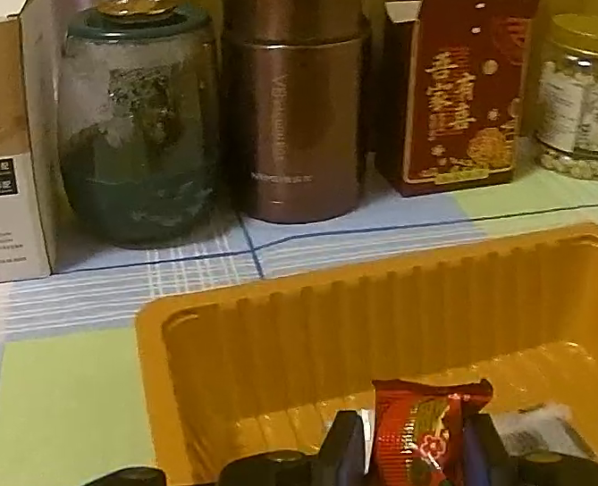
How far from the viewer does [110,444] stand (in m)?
0.317

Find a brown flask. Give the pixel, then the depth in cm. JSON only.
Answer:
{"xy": [301, 89], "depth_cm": 46.3}

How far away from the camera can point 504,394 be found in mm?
340

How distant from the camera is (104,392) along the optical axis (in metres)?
0.348

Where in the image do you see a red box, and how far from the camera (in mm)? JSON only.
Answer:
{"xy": [467, 94], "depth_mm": 503}

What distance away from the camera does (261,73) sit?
45.8cm

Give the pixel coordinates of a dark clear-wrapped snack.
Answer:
[538, 438]

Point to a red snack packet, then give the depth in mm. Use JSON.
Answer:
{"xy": [422, 447], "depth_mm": 141}

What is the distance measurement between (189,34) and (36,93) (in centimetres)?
10.8

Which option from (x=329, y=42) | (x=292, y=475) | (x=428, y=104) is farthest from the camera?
(x=428, y=104)

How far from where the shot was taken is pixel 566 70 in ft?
1.771

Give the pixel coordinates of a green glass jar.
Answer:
[140,129]

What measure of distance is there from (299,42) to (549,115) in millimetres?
256

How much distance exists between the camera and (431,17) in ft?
1.514

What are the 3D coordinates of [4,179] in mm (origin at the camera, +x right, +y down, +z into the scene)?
(-191, -41, 401)

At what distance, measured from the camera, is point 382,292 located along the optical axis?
0.335 metres

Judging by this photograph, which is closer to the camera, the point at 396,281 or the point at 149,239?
the point at 396,281

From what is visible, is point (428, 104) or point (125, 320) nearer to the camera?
point (125, 320)

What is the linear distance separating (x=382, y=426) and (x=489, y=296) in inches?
8.74

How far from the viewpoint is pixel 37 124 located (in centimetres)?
41.1

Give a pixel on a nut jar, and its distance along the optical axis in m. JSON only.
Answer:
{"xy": [592, 98], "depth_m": 0.532}

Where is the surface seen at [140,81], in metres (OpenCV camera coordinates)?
(-0.105, -0.104, 0.420)

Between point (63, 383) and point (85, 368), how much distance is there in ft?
0.053
